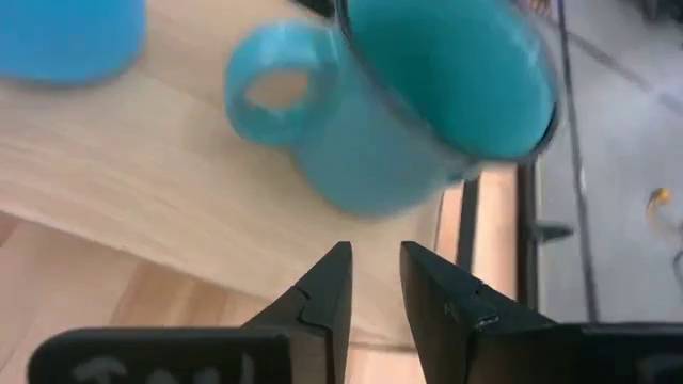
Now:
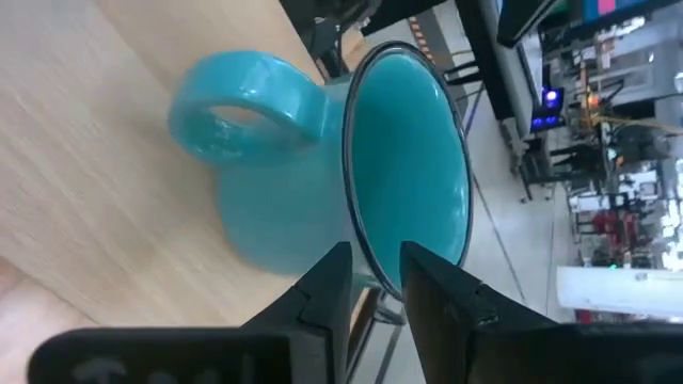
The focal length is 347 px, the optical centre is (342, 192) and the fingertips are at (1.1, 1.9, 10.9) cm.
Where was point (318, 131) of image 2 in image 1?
[335, 60]
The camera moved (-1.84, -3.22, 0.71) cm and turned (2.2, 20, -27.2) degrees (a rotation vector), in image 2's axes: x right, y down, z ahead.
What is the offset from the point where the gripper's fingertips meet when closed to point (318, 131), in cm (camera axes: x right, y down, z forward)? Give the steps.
In image 1: (335, 60)
Lens distortion: small
Corrected for the turn = (335, 60) rotated by (-2.2, -20, 27.2) degrees = (276, 53)
Shift in y = 53 − 131 = -78 px
Pixels from centre = 53 − 192 = -139 px
Depth = (focal length × move down − pixels from centre × move ahead) / shift = (347 × (-3.22) − (-139) × 0.71) / (-78) = (-1117.34 − (-98.69)) / (-78) = -1018.65 / (-78) = 13.1 cm
Right of the camera = (x − centre x) × depth / focal length = (318 − 342) × 13.1 / 347 = -0.9 cm
Down from the camera = (y − centre y) × depth / focal length = (131 − 192) × 13.1 / 347 = -2.3 cm
Offset = (right, down, depth) − fingertips = (-0.9, -2.3, 13.1) − (1.1, 1.9, 10.9) = (-2.0, -4.2, 2.2) cm
Would the fingertips close on that exact spot? no
